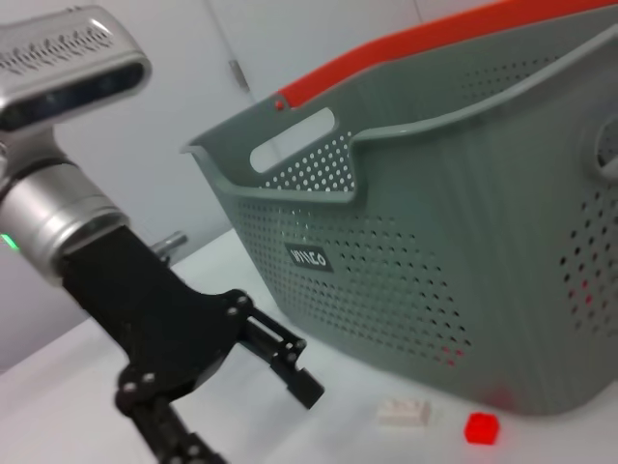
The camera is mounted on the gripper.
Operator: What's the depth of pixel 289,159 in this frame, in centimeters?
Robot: The camera is 59.3 cm from pixel 289,159.
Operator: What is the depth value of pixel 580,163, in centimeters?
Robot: I'd say 28.2 cm.
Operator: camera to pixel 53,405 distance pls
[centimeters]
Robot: Pixel 53,405 sits about 62.6 cm away.
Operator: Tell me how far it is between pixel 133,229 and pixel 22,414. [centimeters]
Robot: That's roughly 32.3 cm.
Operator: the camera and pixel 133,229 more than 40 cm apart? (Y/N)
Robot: Y
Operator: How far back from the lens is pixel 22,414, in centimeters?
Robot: That's 63.8 cm.
